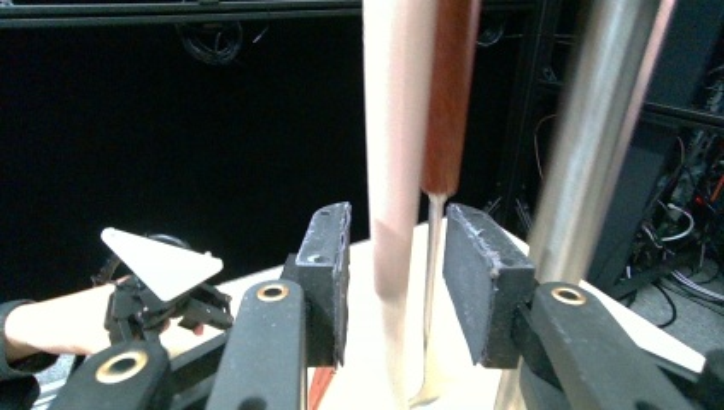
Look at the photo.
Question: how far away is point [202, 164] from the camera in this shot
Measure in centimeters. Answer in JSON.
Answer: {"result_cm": 97.9}

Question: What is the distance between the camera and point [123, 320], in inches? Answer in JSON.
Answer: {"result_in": 12.1}

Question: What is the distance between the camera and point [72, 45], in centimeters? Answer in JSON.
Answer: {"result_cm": 75.9}

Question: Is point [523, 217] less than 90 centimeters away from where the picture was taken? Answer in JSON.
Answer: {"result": false}

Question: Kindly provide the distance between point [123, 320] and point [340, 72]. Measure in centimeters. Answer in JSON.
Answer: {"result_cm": 88.6}

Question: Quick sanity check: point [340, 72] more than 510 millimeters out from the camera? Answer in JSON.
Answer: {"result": true}

